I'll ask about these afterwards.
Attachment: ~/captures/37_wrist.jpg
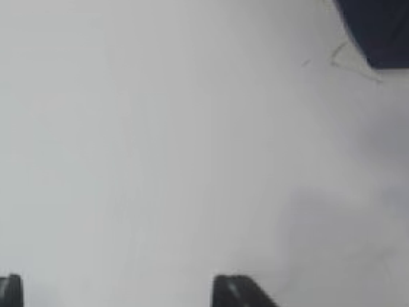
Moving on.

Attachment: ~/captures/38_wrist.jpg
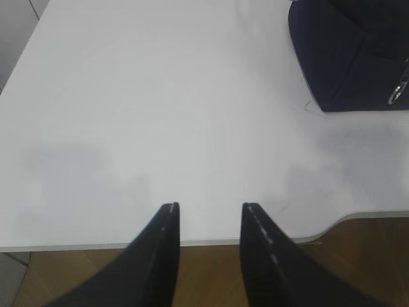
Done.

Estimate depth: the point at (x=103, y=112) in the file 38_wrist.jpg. 0.421 m from the camera.
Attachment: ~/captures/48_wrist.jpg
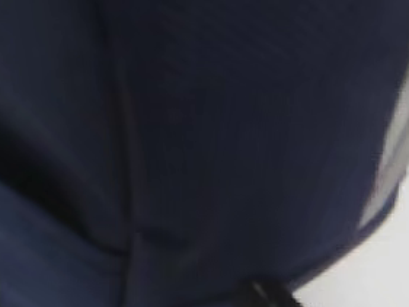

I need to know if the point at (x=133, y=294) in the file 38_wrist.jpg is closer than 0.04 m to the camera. No.
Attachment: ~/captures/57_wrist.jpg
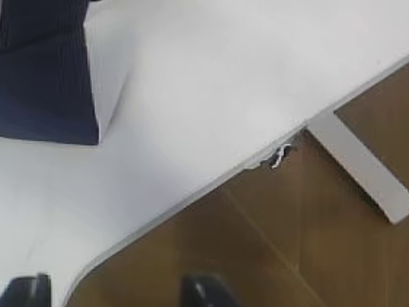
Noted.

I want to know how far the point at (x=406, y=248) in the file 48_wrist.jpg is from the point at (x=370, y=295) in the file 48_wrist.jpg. I get 0.029 m.
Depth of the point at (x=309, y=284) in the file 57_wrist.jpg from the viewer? It's roughly 1.286 m from the lens.
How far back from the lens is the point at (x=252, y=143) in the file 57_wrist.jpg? Depth: 0.440 m.
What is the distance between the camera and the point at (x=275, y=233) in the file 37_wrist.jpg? 0.366 m.
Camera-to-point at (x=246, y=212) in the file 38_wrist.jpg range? Maybe 0.109 m.
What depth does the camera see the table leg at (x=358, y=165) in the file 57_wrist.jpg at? Looks like 1.387 m.
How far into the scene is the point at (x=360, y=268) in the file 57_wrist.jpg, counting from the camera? 1.319 m, roughly.
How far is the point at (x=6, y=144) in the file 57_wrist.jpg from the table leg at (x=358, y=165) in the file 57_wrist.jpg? Roughly 1.058 m in a straight line.
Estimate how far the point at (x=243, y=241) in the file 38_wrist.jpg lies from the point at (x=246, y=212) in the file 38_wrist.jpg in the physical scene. My estimate is 0.010 m.
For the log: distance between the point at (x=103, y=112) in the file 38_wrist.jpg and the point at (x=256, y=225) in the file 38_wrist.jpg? Estimated: 0.363 m.
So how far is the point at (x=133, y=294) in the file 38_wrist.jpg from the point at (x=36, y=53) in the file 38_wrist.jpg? It's about 0.520 m.
